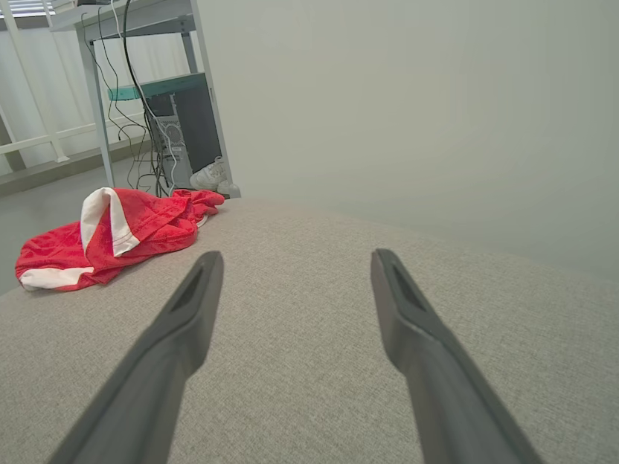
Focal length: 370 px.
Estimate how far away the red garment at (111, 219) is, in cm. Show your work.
Real size ≈ 8.6 cm
Opposite edges: (98, 190), (131, 264)
Apparent size = sqrt((131 - 98)^2 + (264 - 190)^2) = 81 px
Depth = focal length * real size / apparent size = 370 * 8.6 / 81 = 39.3 cm
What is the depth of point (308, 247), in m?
0.409
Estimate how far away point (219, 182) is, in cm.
160.9
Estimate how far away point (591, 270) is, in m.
0.536
